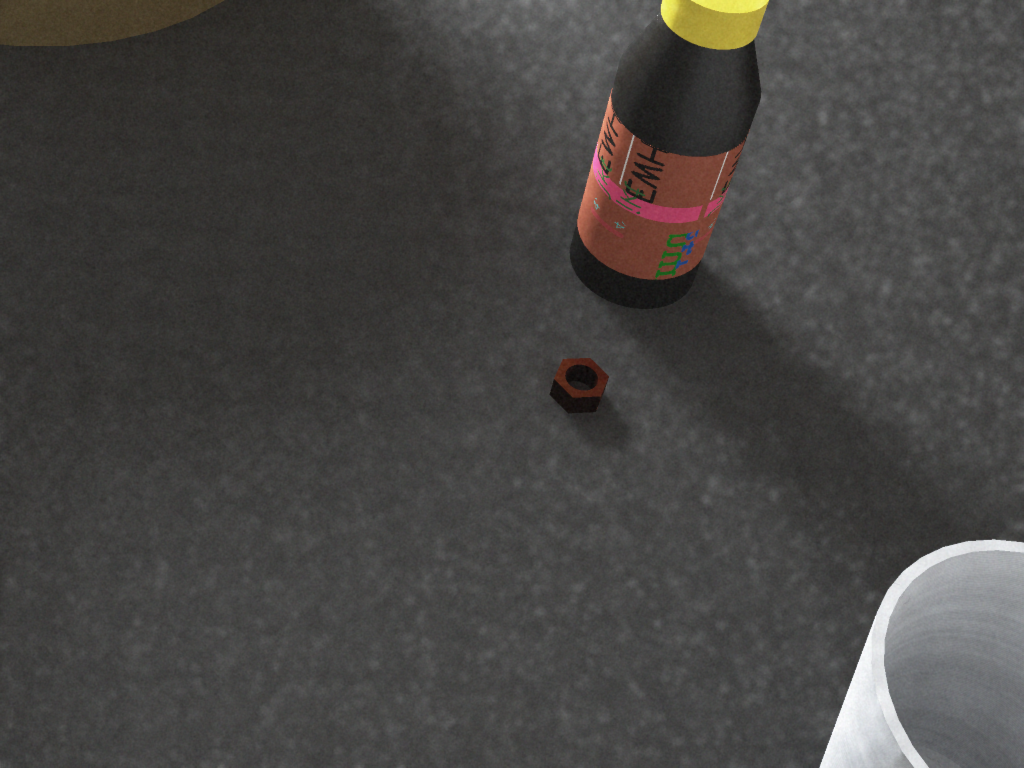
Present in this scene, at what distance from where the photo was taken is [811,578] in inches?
17.34

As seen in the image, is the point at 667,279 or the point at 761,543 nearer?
the point at 761,543

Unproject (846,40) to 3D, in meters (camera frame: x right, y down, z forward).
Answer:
(0.143, -0.147, 0.621)

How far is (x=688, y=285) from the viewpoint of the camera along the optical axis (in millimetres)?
505

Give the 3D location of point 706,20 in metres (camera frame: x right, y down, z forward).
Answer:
(0.056, -0.105, 0.418)

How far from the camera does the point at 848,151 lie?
573mm

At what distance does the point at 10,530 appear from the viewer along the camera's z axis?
1.338 feet

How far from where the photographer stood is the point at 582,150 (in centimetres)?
54.9

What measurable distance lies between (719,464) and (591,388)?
0.158 ft

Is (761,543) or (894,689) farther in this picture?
(761,543)

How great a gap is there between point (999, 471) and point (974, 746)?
114 mm

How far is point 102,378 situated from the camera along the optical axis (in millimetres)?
446

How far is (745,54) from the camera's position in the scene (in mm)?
433

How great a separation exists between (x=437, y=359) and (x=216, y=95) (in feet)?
0.476

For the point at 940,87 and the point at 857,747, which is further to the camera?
the point at 940,87

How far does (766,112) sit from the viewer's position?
1.906 feet

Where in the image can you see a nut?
[583, 375]

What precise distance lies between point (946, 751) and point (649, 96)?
0.208 meters
